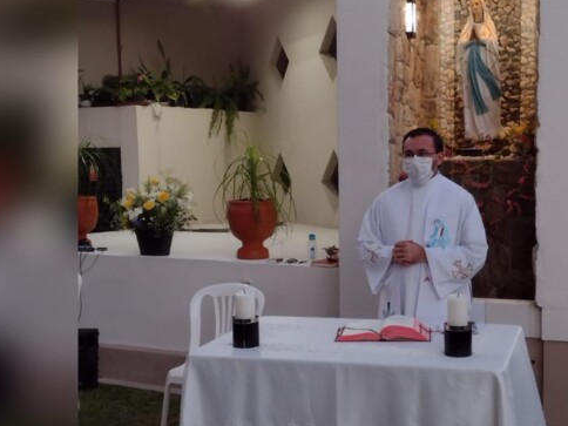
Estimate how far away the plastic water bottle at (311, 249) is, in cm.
544.9
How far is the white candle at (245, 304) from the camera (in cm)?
318.0
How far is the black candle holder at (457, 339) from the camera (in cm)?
293.9
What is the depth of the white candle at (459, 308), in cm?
292.4
